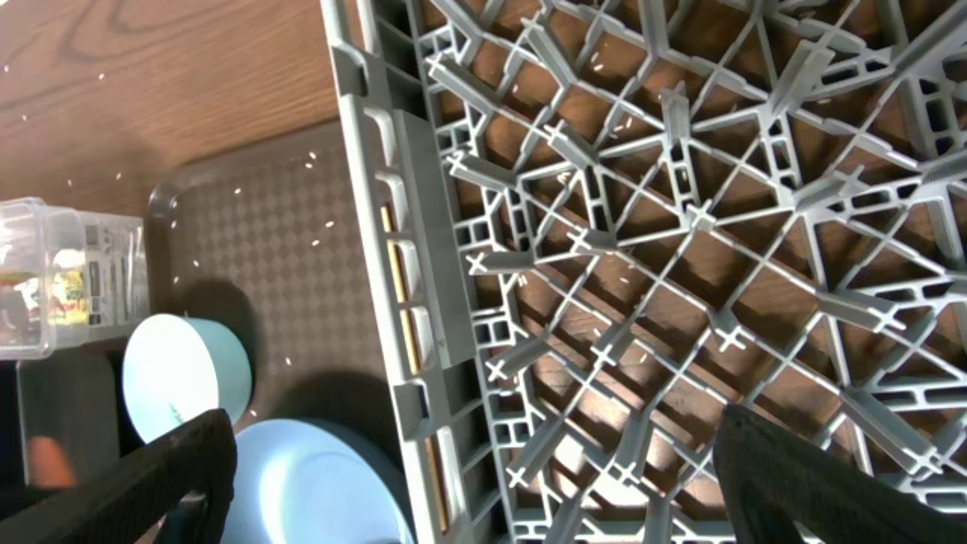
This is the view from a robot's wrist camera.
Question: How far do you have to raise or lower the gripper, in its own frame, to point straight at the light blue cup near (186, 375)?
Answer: Down by 7.9 inches

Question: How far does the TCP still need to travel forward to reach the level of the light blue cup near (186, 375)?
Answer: 11.4 inches

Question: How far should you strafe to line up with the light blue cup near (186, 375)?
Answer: Left by 10.6 inches

